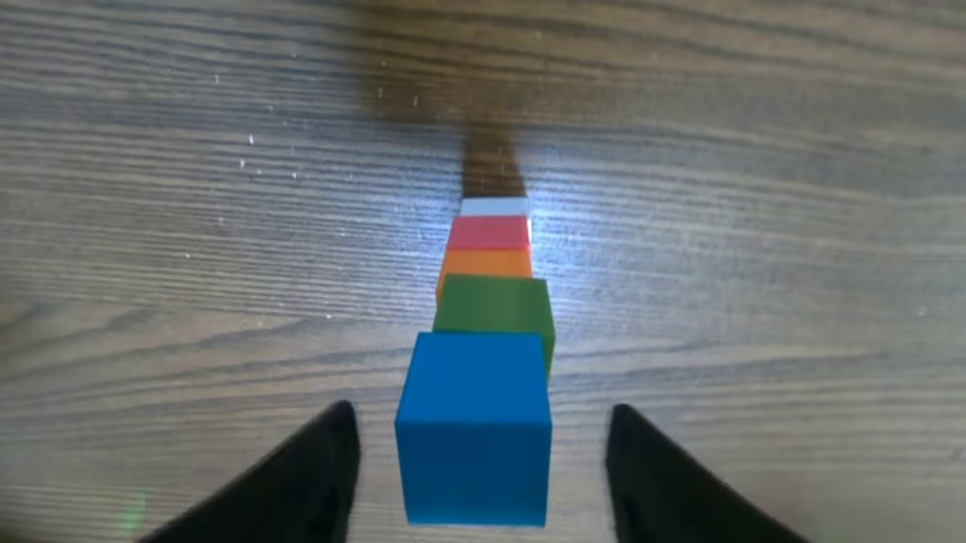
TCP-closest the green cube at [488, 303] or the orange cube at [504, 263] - the green cube
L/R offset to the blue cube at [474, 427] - 0.001 m left
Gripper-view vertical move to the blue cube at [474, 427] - up
